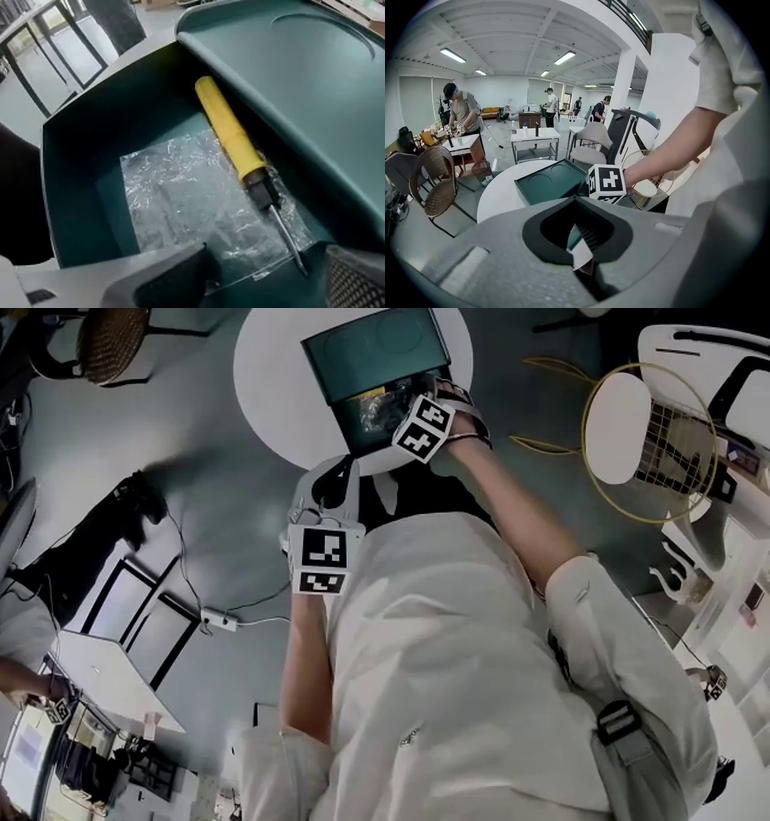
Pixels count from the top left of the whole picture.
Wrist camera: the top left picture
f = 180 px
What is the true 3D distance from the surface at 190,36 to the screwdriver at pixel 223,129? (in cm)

7.1 cm.

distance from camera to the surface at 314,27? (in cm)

10.7 cm.

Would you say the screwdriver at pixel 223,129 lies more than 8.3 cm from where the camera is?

Yes.

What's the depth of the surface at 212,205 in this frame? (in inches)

4.9 in.

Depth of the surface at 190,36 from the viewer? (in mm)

122 mm.

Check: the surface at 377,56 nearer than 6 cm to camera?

No.

